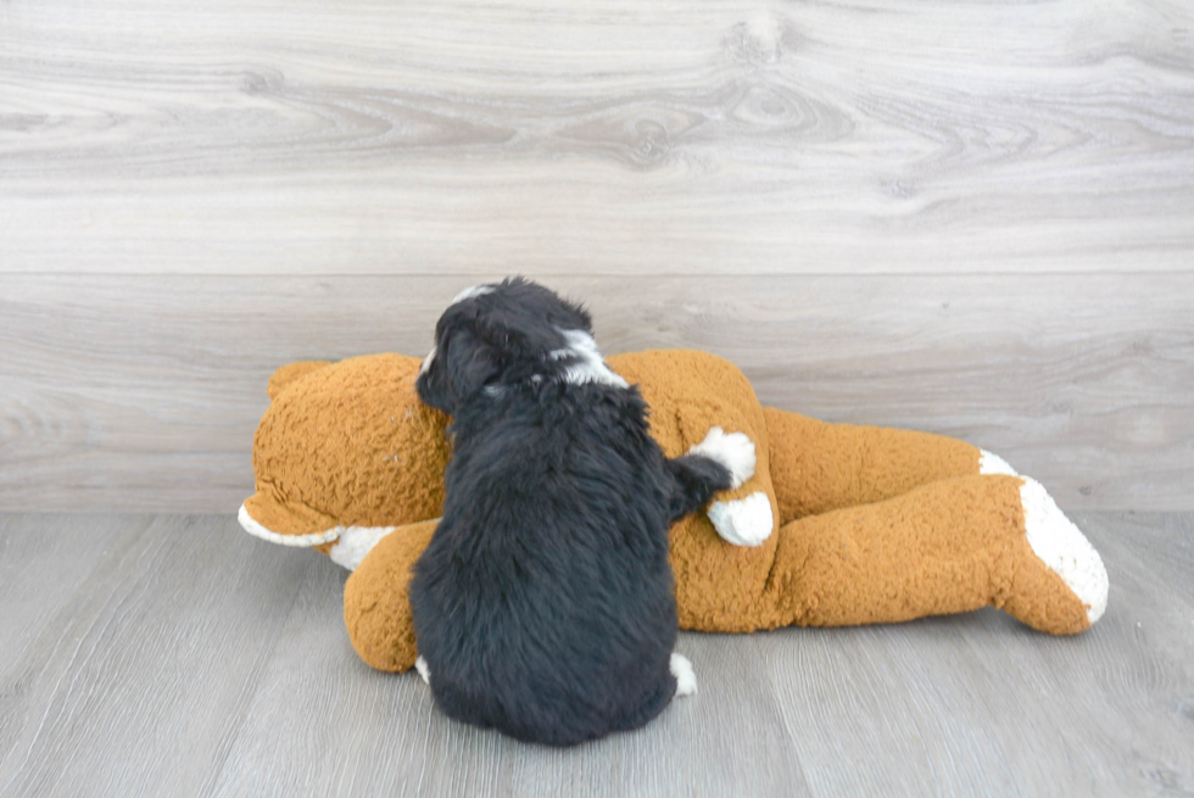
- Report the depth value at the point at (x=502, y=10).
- About 861mm
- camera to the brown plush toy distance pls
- About 773mm
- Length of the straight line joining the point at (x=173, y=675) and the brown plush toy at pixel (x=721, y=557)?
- About 384mm
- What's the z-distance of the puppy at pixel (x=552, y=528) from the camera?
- About 652mm
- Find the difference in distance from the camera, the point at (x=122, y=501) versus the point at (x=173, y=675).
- About 237mm
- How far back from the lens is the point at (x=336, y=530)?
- About 801mm
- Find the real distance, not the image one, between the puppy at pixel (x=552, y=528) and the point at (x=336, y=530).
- About 220mm
